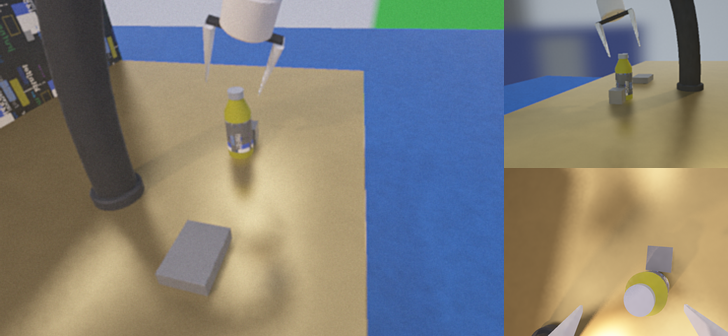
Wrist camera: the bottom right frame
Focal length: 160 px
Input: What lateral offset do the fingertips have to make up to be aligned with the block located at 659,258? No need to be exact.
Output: My estimate is 5 centimeters right.
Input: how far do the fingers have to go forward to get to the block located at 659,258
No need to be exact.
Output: 10 centimeters forward.
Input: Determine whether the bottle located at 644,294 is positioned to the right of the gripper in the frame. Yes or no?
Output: Yes
